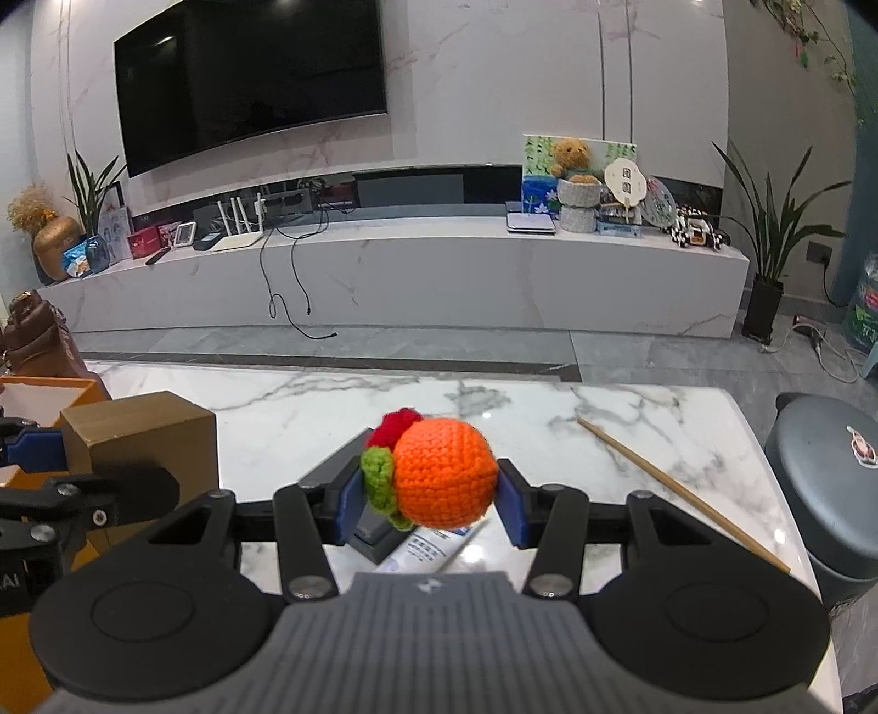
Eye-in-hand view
In 'the white Vaseline tube at column 428, row 548 is ___ the camera than the orange crocheted ball at column 446, row 467', which phrase, closer to or farther from, would make the sentence wrong?
A) closer to
B) farther from
A)

Tap the long wooden stick at column 620, row 447 on its right side, camera view. Does the long wooden stick at column 620, row 447 end up closer or farther, relative to the orange crocheted ball at column 446, row 467?
A) farther
B) closer
B)

If both were identical tools, which would look smaller to this wrist camera, the long wooden stick at column 620, row 447 or the orange crocheted ball at column 446, row 467?
A) the long wooden stick
B) the orange crocheted ball
A)

Were the long wooden stick at column 620, row 447 exchanged with an item placed at the very middle of the picture, in which direction, right or left, would the long wooden stick at column 620, row 447 be carried?
A) left
B) right
A)

